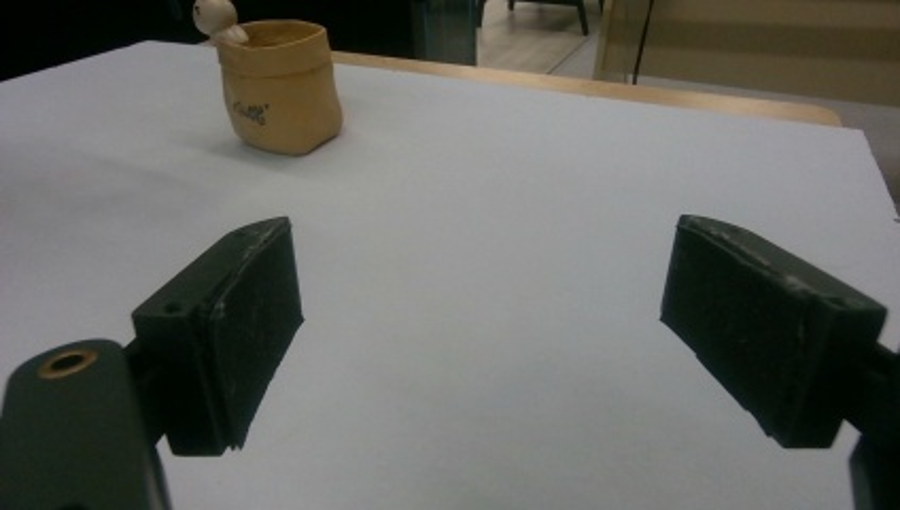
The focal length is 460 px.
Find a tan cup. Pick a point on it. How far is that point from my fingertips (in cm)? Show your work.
Where the fingertips would meet: at (485, 281), depth ≈ 11.2 cm
Tan cup: at (277, 90), depth ≈ 30.8 cm
Forward = object depth − fingertip depth = 30.8 − 11.2 = 19.6 cm
Right of the fingertips ≈ -12.4 cm
Down from the fingertips ≈ -11.6 cm
Distance = √(forward² + right² + down²) = √(19.6² + (-12.4)² + (-11.6)²) = 25.9 cm
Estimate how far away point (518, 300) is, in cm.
21.4
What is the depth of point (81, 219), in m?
0.286
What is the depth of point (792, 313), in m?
0.070
